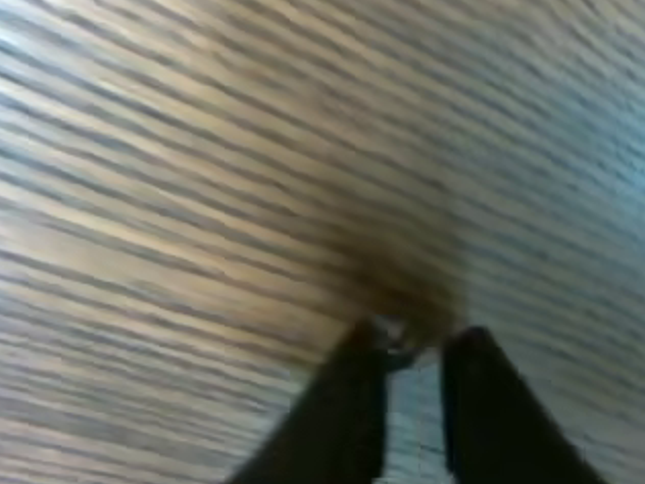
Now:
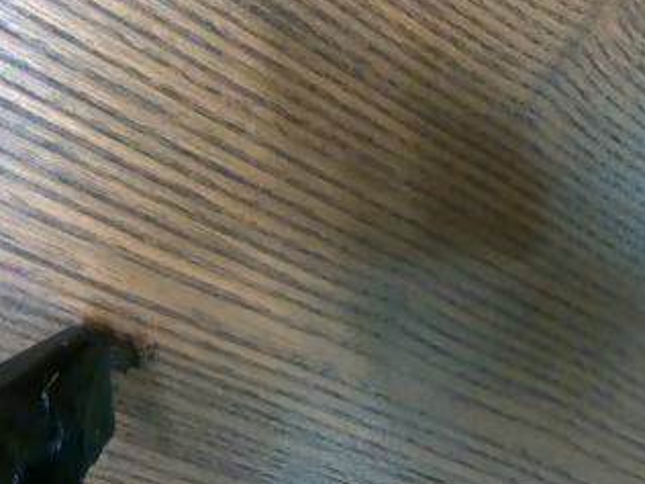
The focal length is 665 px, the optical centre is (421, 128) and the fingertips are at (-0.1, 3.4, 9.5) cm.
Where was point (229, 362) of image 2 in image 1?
[188, 338]
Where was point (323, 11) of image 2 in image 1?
out of view
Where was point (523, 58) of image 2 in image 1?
out of view
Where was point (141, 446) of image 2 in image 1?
[88, 436]
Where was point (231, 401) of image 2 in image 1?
[191, 380]
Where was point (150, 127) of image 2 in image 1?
[59, 66]
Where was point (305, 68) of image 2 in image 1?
out of view
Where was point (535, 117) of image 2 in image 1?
[530, 31]
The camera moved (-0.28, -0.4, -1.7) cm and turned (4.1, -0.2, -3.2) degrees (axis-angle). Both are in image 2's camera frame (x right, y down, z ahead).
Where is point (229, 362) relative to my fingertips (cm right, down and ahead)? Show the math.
Same point in image 1: (188, 338)
Lens distortion: small
Without the rotation = (188, 338) rotated by (-4.1, 0.2, 3.2) degrees = (172, 378)
Disparity in x = 172 − 229 = -57 px
Pixels from centre = 172 − 421 = -249 px
Depth = (focal length × move right − pixels from centre × move ahead) ÷ disparity = (665 × (-0.28) − (-249) × (-1.7)) ÷ (-57) = (-186.2 − 423.3) ÷ (-57) = -609.5 ÷ (-57) = 10.7 cm
Right of the camera = (x − centre x) × depth ÷ focal length = (229 − 421) × 10.7 ÷ 665 = -3.1 cm
Down from the camera = (y − centre y) × depth ÷ focal length = (362 − 128) × 10.7 ÷ 665 = 3.8 cm
From the fingertips = (right, down, depth) − fingertips = (-3.1, 3.8, 10.7) − (-0.1, 3.4, 9.5) = (-3.0, 0.4, 1.2) cm
Between the fingers? maybe
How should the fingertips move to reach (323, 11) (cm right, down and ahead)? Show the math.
Same point in image 1: out of view, so can't triangulate
Depth by eye ≈ 9.4 cm
Right of the camera = (x − centre x) × depth ÷ focal length = (323 − 421) × 9.4 ÷ 665 = -1.4 cm
Down from the camera = (y − centre y) × depth ÷ focal length = (11 − 128) × 9.4 ÷ 665 = -1.7 cm
From the fingertips = (right, down, depth) − fingertips = (-1.4, -1.7, 9.4) − (-0.1, 3.4, 9.5) = (-1.3, -5.1, -0.1) cm
Between the fingers? no
